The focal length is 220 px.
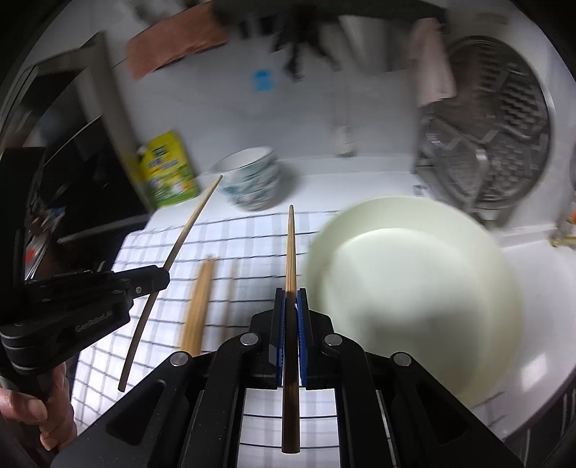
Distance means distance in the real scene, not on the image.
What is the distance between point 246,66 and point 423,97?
0.330 meters

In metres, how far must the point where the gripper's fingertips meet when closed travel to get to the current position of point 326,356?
0.057

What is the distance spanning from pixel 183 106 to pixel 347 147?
1.204ft

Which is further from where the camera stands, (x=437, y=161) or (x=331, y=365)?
(x=437, y=161)

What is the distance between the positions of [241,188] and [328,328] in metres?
0.320

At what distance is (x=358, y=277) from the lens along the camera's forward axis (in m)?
0.274

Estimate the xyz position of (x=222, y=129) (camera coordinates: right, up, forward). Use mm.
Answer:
(-144, 250, 413)

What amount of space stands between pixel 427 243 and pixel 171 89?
56.2 cm

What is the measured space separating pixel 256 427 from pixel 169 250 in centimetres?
33.8

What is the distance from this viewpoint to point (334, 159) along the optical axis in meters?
0.463

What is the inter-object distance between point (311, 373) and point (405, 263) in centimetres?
25.9

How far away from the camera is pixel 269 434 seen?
0.580 ft

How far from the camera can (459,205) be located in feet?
1.056

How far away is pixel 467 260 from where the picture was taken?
25.6cm

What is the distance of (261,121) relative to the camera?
405mm

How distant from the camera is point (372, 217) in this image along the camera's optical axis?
1.003ft

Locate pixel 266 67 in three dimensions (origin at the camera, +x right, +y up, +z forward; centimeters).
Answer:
(-4.3, 33.6, 31.5)

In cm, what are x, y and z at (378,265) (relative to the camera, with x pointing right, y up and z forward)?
(11.9, -2.7, 28.0)

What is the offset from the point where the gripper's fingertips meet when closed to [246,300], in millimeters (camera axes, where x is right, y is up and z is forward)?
(-61, -40, 169)

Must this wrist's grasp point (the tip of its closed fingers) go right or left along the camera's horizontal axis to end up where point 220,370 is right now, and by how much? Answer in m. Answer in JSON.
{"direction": "left", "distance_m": 0.023}

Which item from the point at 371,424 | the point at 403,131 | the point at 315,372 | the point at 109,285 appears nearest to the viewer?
the point at 371,424

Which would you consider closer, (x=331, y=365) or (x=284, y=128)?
(x=331, y=365)

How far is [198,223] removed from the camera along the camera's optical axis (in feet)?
1.312

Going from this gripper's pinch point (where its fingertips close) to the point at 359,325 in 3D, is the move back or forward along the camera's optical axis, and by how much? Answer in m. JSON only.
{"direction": "forward", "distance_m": 0.102}

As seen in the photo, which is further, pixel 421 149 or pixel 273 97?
pixel 421 149

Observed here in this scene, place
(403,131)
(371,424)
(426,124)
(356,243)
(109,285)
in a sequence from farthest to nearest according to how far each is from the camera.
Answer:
(403,131) > (426,124) > (356,243) > (109,285) > (371,424)

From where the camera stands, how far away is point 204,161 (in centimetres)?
46.8
